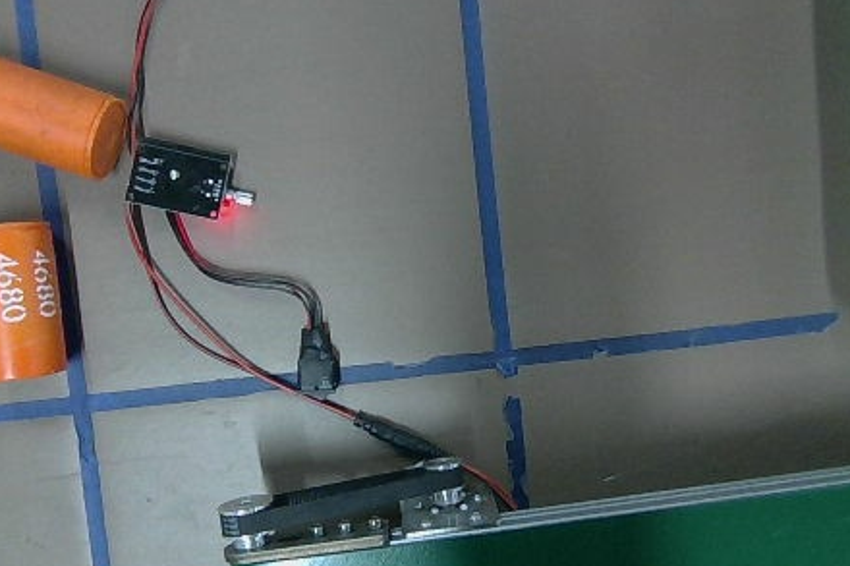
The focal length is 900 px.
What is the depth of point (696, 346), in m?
0.50
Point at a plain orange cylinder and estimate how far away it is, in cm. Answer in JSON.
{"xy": [18, 109], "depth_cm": 44.2}
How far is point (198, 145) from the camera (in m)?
0.49
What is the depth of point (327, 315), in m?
0.50
